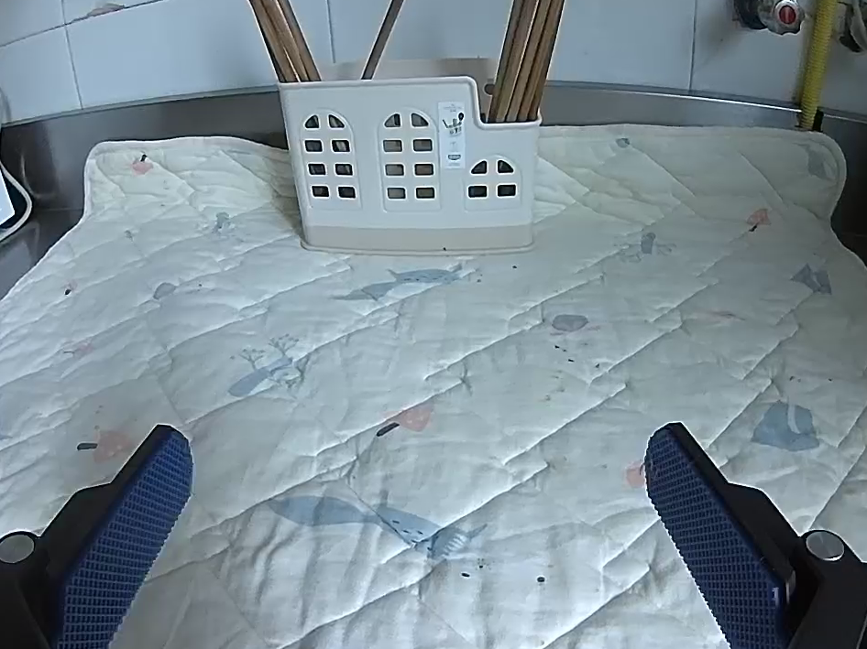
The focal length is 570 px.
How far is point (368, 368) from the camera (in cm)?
33.6
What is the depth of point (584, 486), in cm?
25.0
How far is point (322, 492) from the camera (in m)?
0.259
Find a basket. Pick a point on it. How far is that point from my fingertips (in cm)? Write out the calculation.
Where the fingertips would meet: pixel (419, 427), depth ≈ 12.9 cm
Basket: pixel (398, 163), depth ≈ 41.3 cm
Ahead = object depth − fingertip depth = 41.3 − 12.9 = 28.4 cm
Right of the fingertips ≈ -1.4 cm
Down from the fingertips ≈ -11.7 cm
Straight-line distance = √(ahead² + right² + down²) = √(28.4² + (-1.4)² + (-11.7)²) = 30.7 cm
